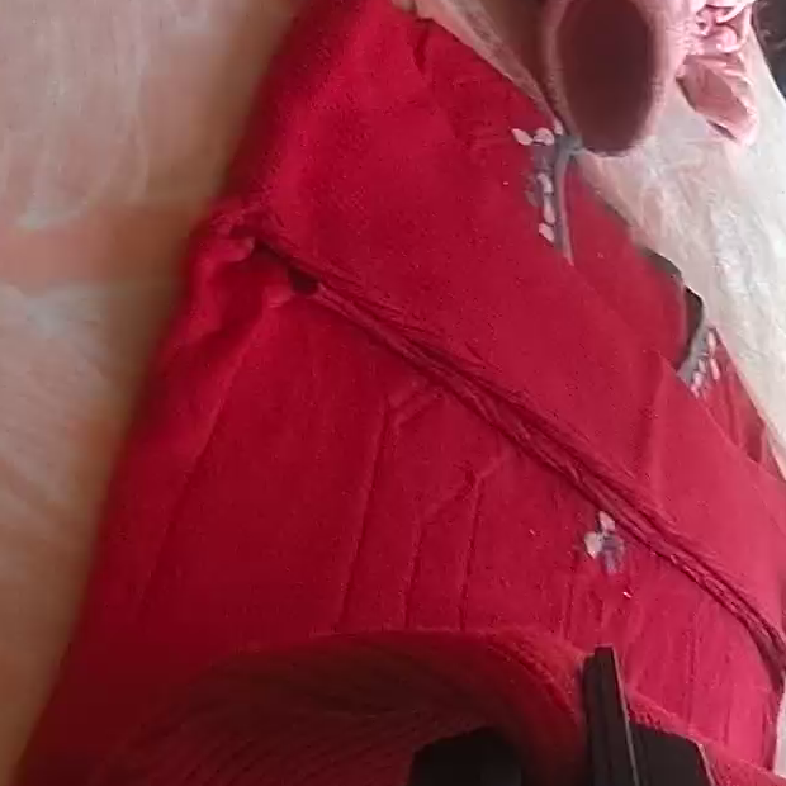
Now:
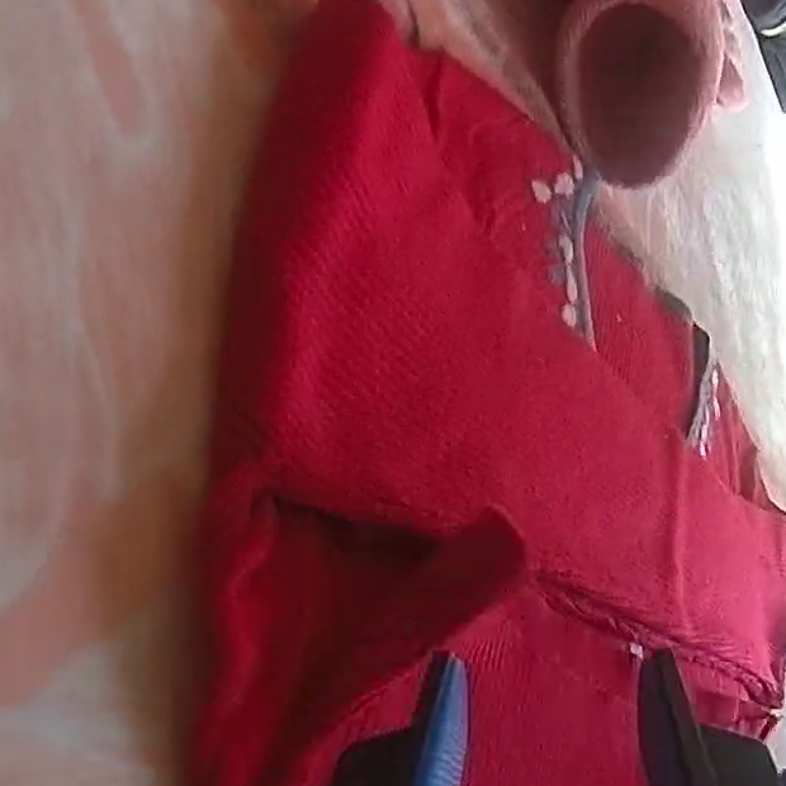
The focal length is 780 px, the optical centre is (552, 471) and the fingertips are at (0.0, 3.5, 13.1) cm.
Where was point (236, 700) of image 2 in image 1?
[187, 345]
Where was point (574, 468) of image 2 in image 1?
[540, 334]
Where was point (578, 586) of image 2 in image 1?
[537, 418]
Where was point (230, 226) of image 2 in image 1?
[250, 83]
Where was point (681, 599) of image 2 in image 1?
[657, 487]
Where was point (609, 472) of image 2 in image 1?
[577, 352]
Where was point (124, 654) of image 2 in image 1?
[114, 298]
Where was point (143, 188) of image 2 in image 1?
[191, 46]
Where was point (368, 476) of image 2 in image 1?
[335, 255]
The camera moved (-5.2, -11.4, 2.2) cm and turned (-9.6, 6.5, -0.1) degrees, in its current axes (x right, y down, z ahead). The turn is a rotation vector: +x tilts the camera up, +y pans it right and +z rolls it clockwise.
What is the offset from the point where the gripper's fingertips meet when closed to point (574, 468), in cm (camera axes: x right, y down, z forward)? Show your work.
In image 1: (540, 334)
Lens distortion: small
Without the rotation = (540, 334) rotated by (9.6, -6.5, 0.1) degrees = (449, 192)
Disparity in y = 192 - 468 = -276 px
Pixels from centre = 192 - 471 = -279 px
Depth = (focal length * move down - pixels from centre * move ahead) / disparity = (780 * (-11.4) - (-279) * 2.2) / (-276) = (-8892 - (-613.8)) / (-276) = -8278.2 / (-276) = 30.0 cm
Right of the camera = (x - centre x) * depth / focal length = (574 - 552) * 30.0 / 780 = 0.8 cm
Down from the camera = (y - centre y) * depth / focal length = (468 - 471) * 30.0 / 780 = -0.1 cm
Offset = (right, down, depth) - fingertips = (0.8, -0.1, 30.0) - (0.0, 3.5, 13.1) = (0.8, -3.6, 16.9) cm
Would closing now pinch that exact spot? no
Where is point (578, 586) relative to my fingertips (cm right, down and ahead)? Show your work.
In image 1: (537, 418)
Lens distortion: small
Without the rotation = (537, 418) rotated by (9.6, -6.5, 0.1) degrees = (446, 283)
Disparity in y = 283 - 586 = -303 px
Pixels from centre = 283 - 471 = -188 px
Depth = (focal length * move down - pixels from centre * move ahead) / disparity = (780 * (-11.4) - (-188) * 2.2) / (-303) = (-8892 - (-413.6)) / (-303) = -8478.4 / (-303) = 28.0 cm
Right of the camera = (x - centre x) * depth / focal length = (578 - 552) * 28.0 / 780 = 0.9 cm
Down from the camera = (y - centre y) * depth / focal length = (586 - 471) * 28.0 / 780 = 4.1 cm
Offset = (right, down, depth) - fingertips = (0.9, 4.1, 28.0) - (0.0, 3.5, 13.1) = (0.9, 0.6, 14.9) cm
Would closing now pinch that exact spot? no
